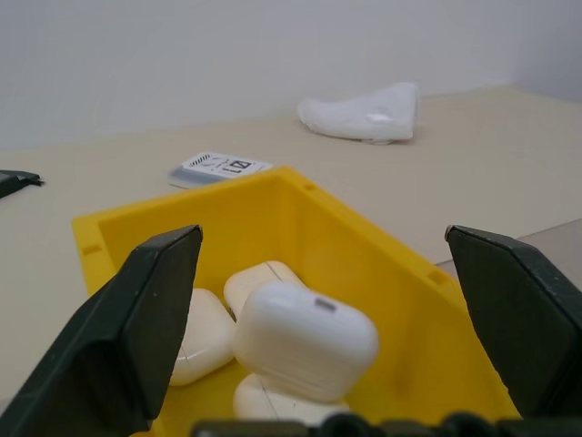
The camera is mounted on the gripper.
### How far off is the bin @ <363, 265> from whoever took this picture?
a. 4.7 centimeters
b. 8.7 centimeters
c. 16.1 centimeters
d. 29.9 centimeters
c

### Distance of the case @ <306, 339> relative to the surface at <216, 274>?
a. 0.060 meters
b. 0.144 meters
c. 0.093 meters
c

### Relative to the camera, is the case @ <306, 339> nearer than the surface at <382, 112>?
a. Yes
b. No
a

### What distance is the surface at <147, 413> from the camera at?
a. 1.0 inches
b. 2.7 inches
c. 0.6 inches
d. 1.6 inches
b

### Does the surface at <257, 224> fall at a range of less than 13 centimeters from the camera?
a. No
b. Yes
a

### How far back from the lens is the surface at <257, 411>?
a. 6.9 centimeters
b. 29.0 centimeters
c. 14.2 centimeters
c

